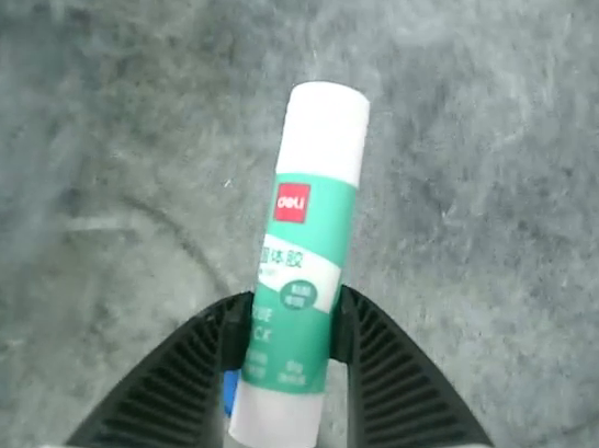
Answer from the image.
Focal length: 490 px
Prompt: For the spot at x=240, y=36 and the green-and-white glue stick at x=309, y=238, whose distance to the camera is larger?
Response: The spot at x=240, y=36 is more distant.

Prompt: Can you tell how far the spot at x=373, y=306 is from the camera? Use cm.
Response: Its depth is about 12.1 cm.

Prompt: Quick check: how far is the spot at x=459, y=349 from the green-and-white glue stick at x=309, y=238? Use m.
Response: About 0.109 m apart.

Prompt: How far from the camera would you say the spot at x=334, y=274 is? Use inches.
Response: Roughly 5.0 in.

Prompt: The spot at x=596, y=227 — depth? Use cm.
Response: I'd estimate 18.9 cm.

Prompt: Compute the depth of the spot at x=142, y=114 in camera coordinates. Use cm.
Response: I'd say 18.2 cm.

